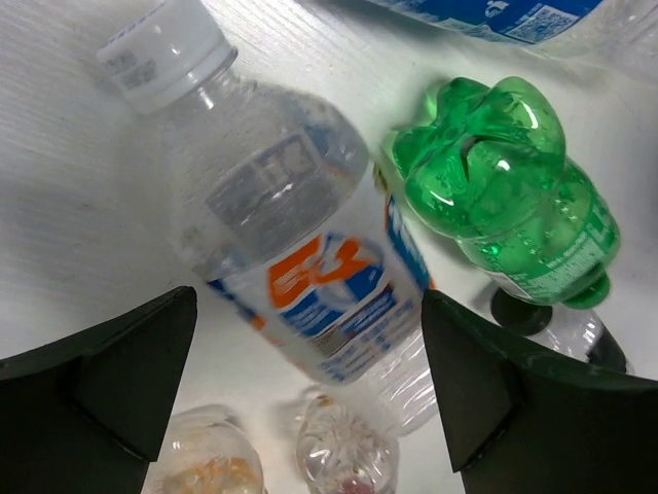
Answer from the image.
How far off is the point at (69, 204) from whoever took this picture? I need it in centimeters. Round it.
Approximately 15 cm.
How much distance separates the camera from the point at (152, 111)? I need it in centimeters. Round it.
Maybe 14 cm.
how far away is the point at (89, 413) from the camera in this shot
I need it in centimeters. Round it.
8 cm, roughly.
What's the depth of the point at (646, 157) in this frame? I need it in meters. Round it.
I'd say 0.24 m.
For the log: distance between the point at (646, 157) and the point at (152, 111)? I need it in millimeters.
They're about 276 mm apart.
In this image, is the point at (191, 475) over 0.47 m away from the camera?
Nope
